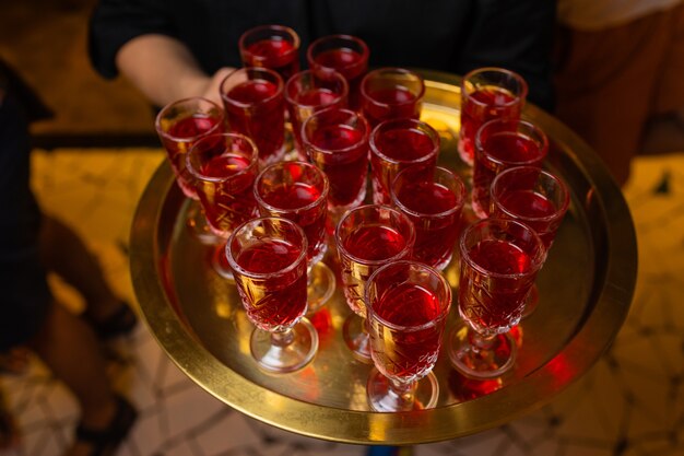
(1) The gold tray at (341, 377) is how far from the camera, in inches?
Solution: 29.0 inches
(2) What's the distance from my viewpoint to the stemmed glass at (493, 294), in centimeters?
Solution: 68.6 centimeters
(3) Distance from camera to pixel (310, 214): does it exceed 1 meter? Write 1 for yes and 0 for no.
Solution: 0
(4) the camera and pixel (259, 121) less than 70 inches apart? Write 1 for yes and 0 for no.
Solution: 1
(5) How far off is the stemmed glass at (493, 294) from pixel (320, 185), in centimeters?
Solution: 16.6 centimeters
